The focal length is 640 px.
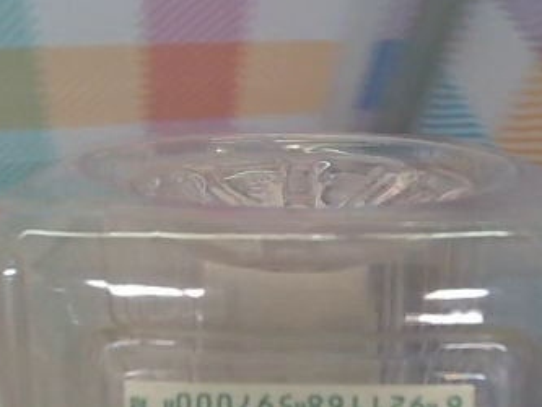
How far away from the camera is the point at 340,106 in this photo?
66.2 cm

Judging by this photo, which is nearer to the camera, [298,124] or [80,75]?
[80,75]

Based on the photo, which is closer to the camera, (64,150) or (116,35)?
(116,35)

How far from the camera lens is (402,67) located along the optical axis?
0.615 meters

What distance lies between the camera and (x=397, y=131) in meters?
0.665

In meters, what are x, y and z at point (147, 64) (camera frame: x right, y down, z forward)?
(-0.107, -0.120, 0.566)

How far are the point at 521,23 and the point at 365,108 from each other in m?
0.204

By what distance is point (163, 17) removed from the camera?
0.535 m

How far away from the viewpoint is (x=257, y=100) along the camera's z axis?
62.9 cm

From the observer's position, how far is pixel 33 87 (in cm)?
55.7

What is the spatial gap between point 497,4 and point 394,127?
6.84 inches

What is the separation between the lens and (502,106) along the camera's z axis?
0.527 metres

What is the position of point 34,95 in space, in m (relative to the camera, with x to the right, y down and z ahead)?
(-0.204, -0.093, 0.563)

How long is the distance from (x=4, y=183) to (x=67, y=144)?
80 mm

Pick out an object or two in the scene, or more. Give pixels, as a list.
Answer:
- clear bottle (303, 344)

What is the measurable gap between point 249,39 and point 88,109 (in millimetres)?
159

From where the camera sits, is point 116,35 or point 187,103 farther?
point 187,103

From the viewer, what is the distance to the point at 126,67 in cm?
56.4
